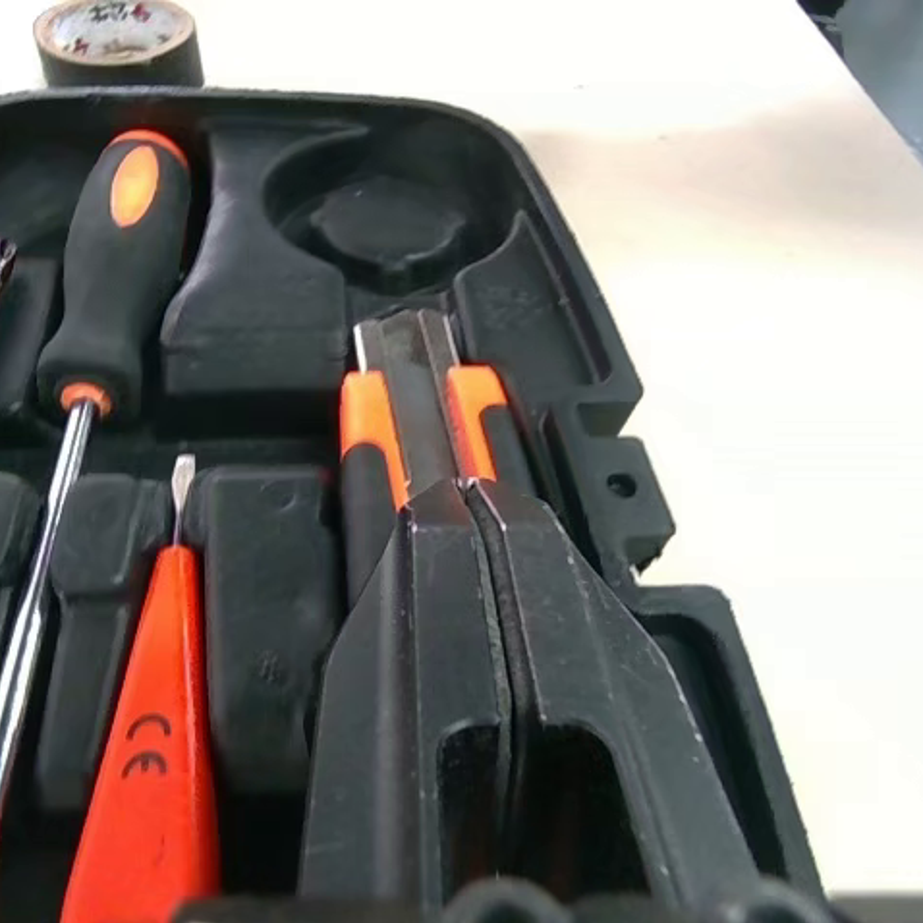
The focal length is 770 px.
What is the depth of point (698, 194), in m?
0.221
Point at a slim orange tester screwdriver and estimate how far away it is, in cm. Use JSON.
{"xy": [149, 771], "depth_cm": 9.1}
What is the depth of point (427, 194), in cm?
18.2
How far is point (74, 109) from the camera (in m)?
0.181
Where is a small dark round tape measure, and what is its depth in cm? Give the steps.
Position in the image: (120, 37)
Edge pixels: (37, 43), (197, 43)
Size in the image = 197 - 37 = 160 px
Physical size ~ 4.8 cm
Depth = focal length * physical size / size in the image = 770 * 4.8 / 160 = 23.1 cm
